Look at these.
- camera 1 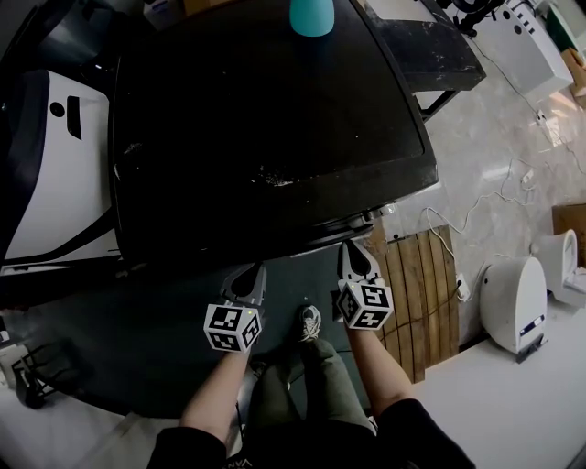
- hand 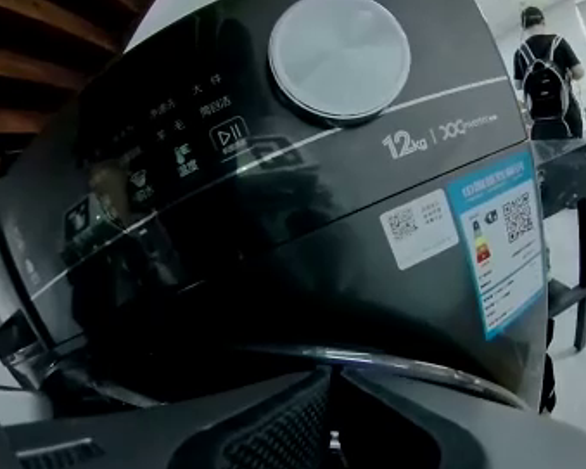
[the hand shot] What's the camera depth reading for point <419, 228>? 13 centimeters
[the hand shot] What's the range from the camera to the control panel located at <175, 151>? 13 centimeters
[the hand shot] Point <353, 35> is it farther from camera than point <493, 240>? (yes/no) no
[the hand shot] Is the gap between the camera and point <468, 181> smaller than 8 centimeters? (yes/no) no
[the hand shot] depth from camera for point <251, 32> 11 centimeters
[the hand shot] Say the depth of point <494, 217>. 13 centimeters
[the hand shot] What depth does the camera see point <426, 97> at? 11 centimeters
